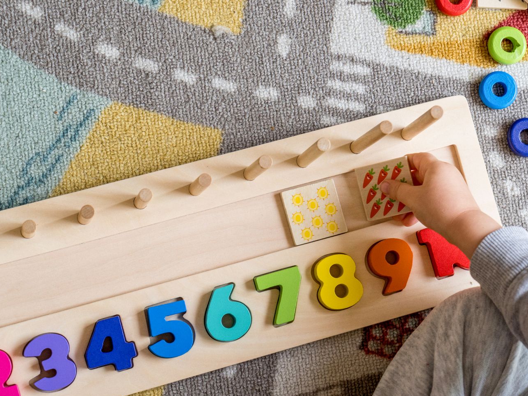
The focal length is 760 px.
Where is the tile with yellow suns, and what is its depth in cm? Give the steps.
Location: (314, 211)
Edge pixels: (288, 189), (341, 233)
Size in the image = √((341 - 288)² + (233 - 189)²) = 69 px
Real size ≈ 5.0 cm
Depth = focal length · real size / size in the image = 760 · 5.0 / 69 = 55.1 cm
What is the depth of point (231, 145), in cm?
57.0
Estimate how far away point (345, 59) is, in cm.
59.0
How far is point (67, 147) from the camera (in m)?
0.553
